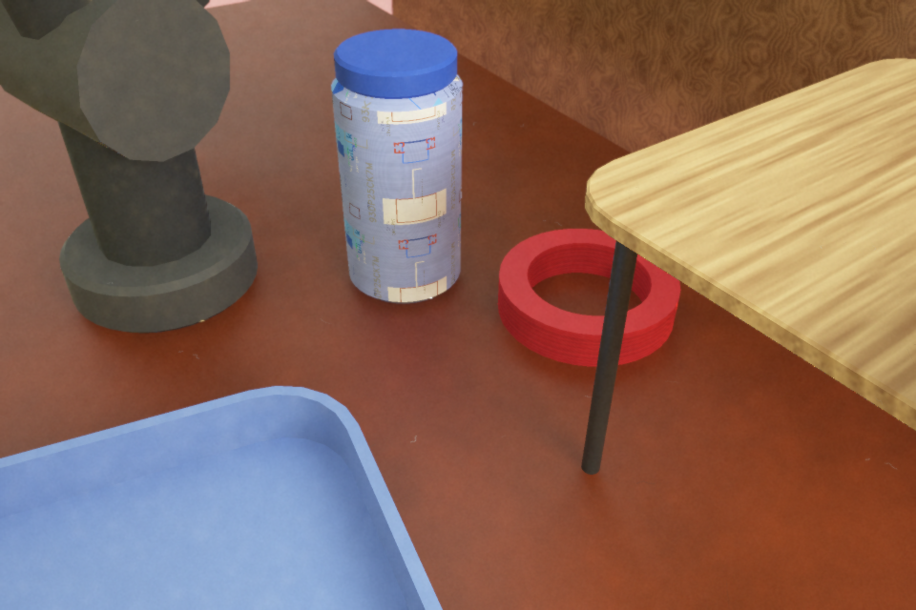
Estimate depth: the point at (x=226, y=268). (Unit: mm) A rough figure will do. 484 mm
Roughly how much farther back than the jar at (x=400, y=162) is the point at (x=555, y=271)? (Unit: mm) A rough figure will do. 91 mm
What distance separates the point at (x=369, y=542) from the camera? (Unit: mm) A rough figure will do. 364 mm
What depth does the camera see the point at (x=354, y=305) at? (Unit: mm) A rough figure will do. 506 mm
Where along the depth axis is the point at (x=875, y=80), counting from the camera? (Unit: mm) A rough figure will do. 385 mm
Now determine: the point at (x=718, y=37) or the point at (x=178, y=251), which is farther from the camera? the point at (x=718, y=37)
